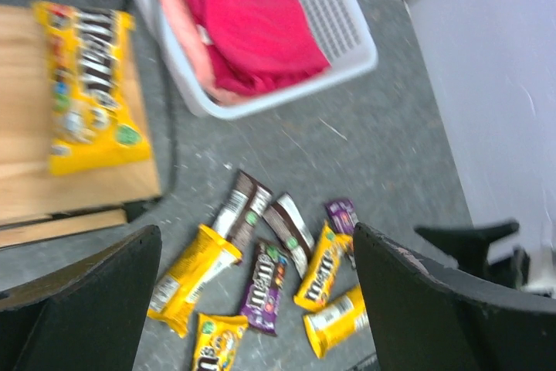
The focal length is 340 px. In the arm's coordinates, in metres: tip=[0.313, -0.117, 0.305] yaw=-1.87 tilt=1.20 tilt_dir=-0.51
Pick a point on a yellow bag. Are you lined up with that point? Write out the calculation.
Yellow bag: at (88, 84)
Where the gripper would land if lowered straight down: (139, 258)
Offset right in the picture ≈ -0.076 m
Offset up in the picture ≈ 0.103 m
Picture right, in the arm's axes = (cos(yaw), sin(yaw)) = (cos(-1.87), sin(-1.87)) = (-0.295, -0.956)
Picture up, in the arm's axes = (-sin(yaw), cos(yaw)) = (0.956, -0.295)
Move = offset right · picture right + offset up · picture up = -0.076 · (-0.295, -0.956) + 0.103 · (0.956, -0.295) = (0.121, 0.042) m
Target = tip + move = (0.313, -0.117) + (0.121, 0.042) = (0.434, -0.075) m
Length of the move = √(0.121² + 0.042²) = 0.128 m
Lined up (within 0.02 m)? 0.128 ≥ 0.02, so no
